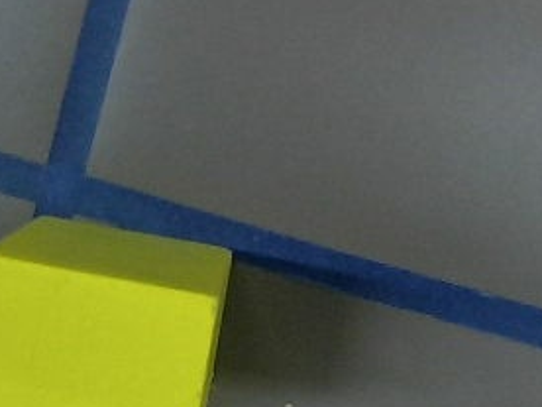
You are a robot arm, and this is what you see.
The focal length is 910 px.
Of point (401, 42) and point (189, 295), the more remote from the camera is point (401, 42).
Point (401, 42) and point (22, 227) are 10.7 cm apart.
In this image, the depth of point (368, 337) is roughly 23.5 cm.
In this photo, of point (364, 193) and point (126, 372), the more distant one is point (364, 193).
